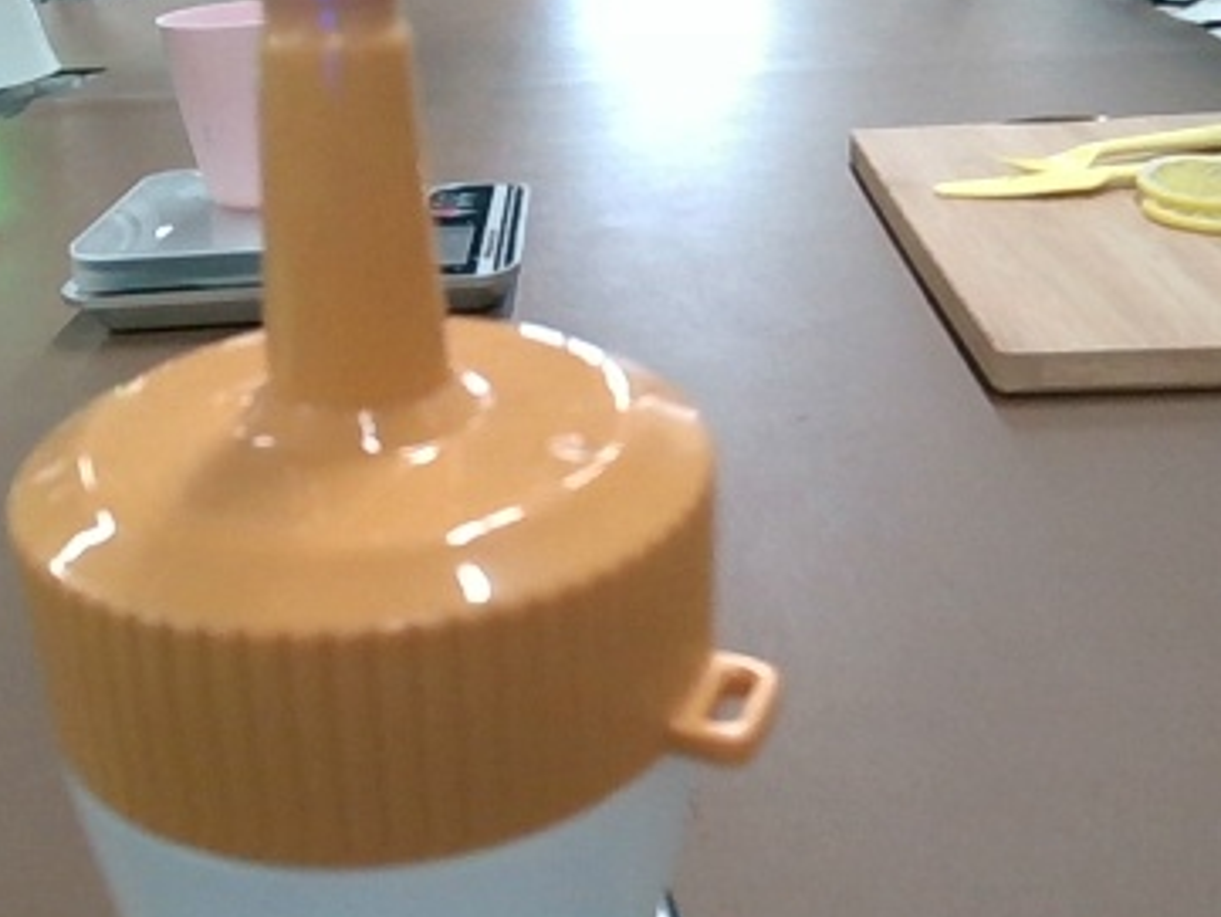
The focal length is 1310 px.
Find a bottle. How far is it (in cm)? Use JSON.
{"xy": [366, 570], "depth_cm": 8.8}
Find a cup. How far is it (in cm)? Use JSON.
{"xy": [208, 42], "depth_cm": 55.0}
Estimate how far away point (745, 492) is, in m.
0.41
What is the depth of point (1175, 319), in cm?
47.1
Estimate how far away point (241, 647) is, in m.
0.09
